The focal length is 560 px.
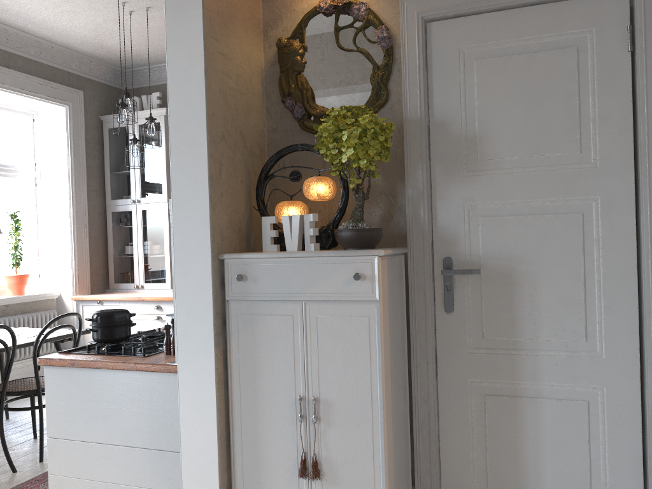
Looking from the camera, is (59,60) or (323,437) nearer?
(323,437)

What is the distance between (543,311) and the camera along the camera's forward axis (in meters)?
2.16

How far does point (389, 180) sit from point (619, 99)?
0.91m

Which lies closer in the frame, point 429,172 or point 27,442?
point 429,172

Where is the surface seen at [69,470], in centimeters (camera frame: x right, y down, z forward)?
(-123, 99, 246)

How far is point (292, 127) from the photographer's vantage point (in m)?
2.52

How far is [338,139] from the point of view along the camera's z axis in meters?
2.10

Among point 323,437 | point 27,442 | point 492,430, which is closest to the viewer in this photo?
point 323,437

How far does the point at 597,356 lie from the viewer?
2.10 m

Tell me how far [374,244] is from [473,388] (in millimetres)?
710

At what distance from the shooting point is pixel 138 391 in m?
2.33

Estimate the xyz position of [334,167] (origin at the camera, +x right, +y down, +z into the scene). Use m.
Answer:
(-0.06, -0.31, 2.25)

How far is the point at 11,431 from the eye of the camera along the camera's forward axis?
13.7 feet

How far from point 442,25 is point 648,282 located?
1.25 metres

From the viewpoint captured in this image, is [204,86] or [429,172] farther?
[429,172]

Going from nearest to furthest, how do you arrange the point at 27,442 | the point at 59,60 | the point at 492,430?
the point at 492,430 → the point at 27,442 → the point at 59,60

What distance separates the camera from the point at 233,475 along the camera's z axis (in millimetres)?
2177

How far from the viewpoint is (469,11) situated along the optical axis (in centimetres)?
221

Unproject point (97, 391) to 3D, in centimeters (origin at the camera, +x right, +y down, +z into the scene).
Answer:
(-108, 63, 240)

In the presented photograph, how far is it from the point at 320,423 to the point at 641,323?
1.24 metres

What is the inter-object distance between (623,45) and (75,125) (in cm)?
536

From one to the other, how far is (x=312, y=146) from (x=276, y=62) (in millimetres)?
515

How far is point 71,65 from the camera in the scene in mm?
5772
